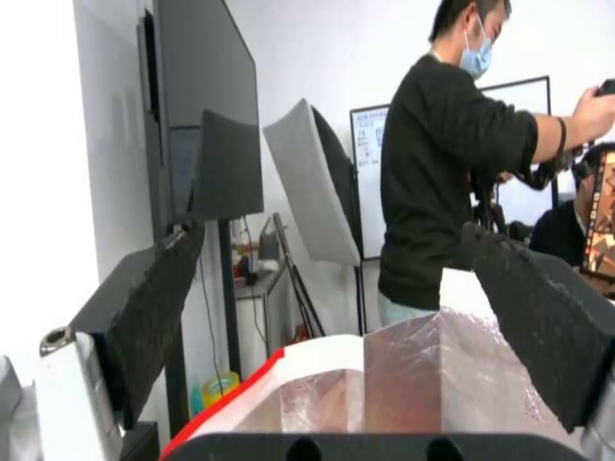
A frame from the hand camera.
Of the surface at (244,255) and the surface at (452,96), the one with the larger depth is the surface at (244,255).
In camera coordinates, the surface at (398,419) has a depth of 0.351m.
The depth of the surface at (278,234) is 2.686m.
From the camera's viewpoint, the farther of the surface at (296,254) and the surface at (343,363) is the surface at (296,254).
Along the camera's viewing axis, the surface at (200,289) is 1.112m out.
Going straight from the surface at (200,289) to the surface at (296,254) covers 1.950m.
